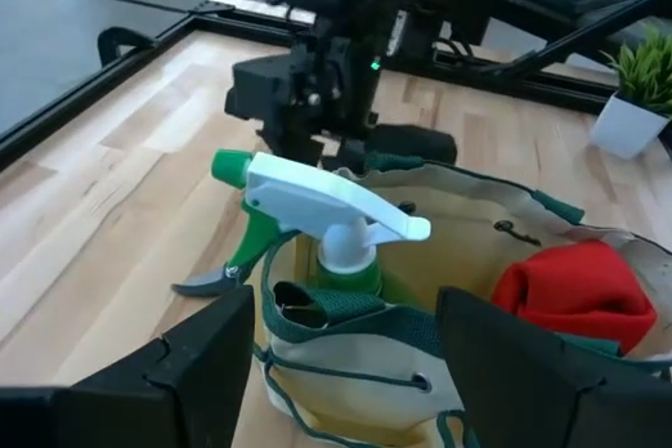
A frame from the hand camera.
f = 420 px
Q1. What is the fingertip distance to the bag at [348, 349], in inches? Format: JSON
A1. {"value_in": 3.0}

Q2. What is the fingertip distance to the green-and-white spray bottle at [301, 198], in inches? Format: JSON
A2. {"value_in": 2.8}

